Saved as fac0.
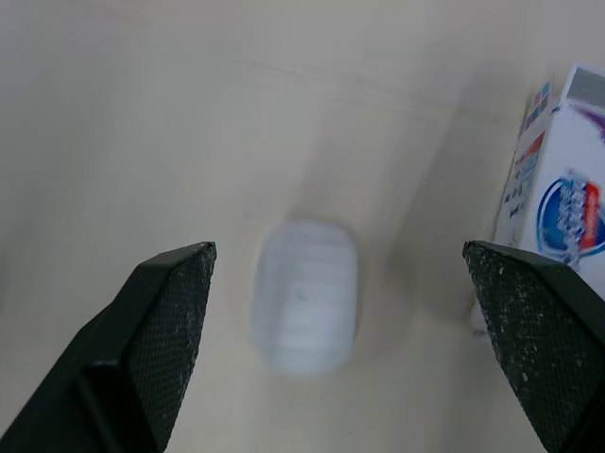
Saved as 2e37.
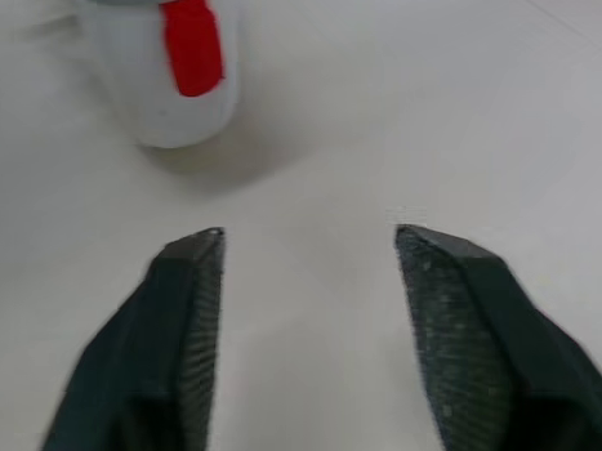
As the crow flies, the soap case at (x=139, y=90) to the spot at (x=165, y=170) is 3.4 cm.
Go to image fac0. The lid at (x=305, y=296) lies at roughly 14.7 cm from the camera.
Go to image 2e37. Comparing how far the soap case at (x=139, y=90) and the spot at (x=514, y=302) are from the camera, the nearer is the spot at (x=514, y=302).
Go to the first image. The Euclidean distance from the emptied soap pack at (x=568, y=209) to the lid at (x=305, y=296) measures 10.6 cm.
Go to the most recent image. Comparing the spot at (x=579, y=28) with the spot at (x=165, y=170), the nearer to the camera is the spot at (x=165, y=170).
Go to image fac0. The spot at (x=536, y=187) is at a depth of 14.2 cm.
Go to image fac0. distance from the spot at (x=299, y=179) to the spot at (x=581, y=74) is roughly 12.5 cm
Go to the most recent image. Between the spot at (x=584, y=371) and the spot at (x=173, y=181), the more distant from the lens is the spot at (x=173, y=181).
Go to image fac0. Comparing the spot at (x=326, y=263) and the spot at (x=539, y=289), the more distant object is the spot at (x=326, y=263).
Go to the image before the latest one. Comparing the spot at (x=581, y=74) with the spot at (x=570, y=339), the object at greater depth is the spot at (x=581, y=74).
